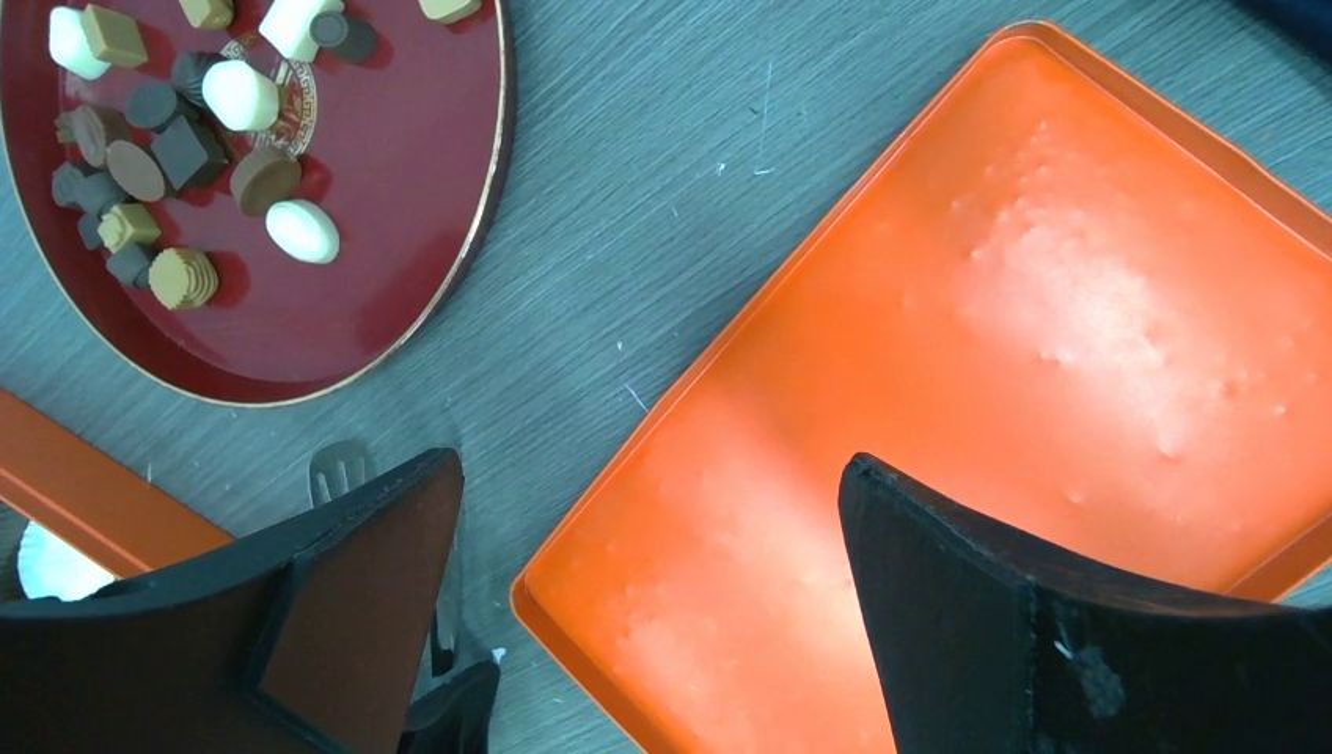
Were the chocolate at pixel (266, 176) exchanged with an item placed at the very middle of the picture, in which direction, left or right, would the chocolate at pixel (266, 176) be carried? right
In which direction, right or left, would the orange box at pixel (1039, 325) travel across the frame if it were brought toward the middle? left
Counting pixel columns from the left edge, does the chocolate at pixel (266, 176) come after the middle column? no
